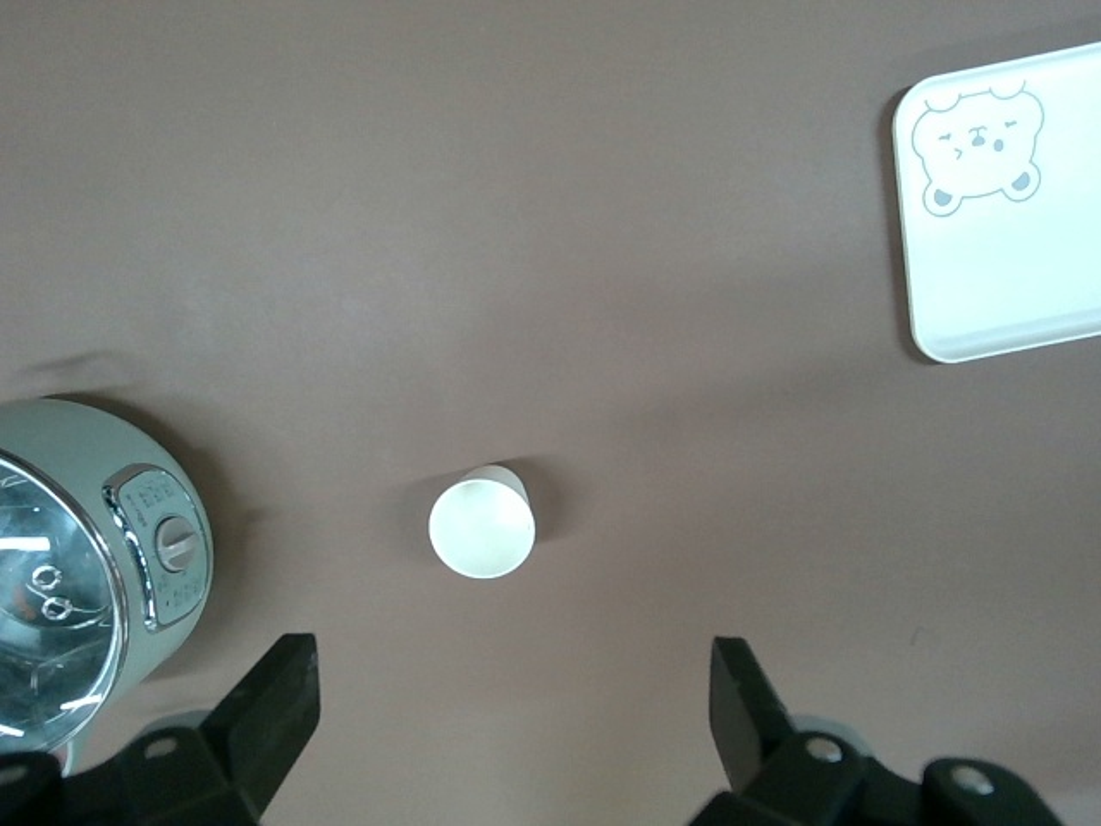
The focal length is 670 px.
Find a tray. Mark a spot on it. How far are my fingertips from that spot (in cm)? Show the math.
Where the fingertips would meet: pixel (514, 672), depth ≈ 16.4 cm
Tray: pixel (995, 141), depth ≈ 51.8 cm
Ahead = object depth - fingertip depth = 51.8 - 16.4 = 35.4 cm
Right of the fingertips ≈ 35.4 cm
Down from the fingertips ≈ -28.0 cm
Straight-line distance = √(ahead² + right² + down²) = √(35.4² + 35.4² + (-28.0)²) = 57.4 cm
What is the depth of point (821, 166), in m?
0.52
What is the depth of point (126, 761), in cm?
10.3
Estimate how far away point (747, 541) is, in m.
0.58
